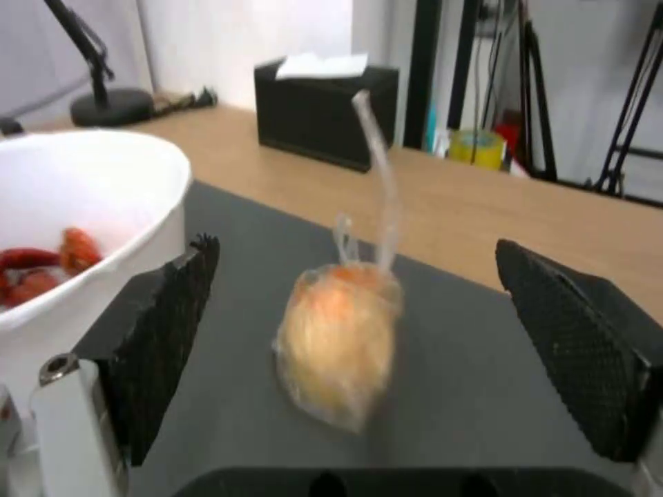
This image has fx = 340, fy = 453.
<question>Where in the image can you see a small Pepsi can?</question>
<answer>The camera can't see the small Pepsi can from here.</answer>
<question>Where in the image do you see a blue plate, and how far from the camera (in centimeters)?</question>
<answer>I'd need a view that shows the blue plate, and this one doesn't.</answer>
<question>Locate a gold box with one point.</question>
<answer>I don't see a gold box.</answer>
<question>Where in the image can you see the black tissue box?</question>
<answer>(324, 110)</answer>
